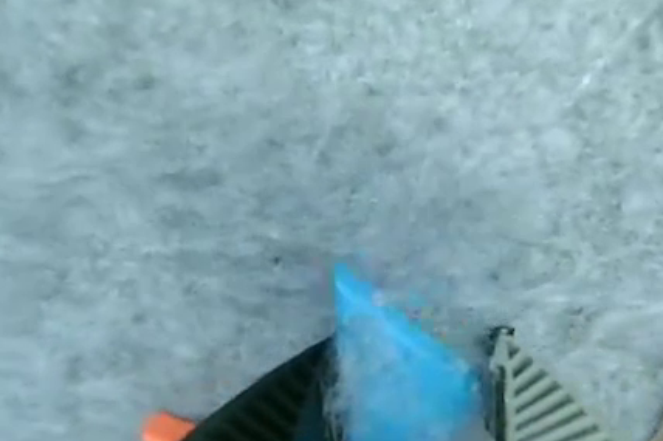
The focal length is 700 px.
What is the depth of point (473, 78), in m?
0.106
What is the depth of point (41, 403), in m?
0.133
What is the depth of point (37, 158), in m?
0.112
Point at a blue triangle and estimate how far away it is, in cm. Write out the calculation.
Pixel: (406, 389)
Edge pixels: (339, 390), (475, 381)
Size in pixels = √((475 − 339)² + (390 − 381)²) = 136 px
Real size ≈ 2.4 cm
Distance = focal length × real size / size in pixels = 700 × 2.4 / 136 = 12.4 cm
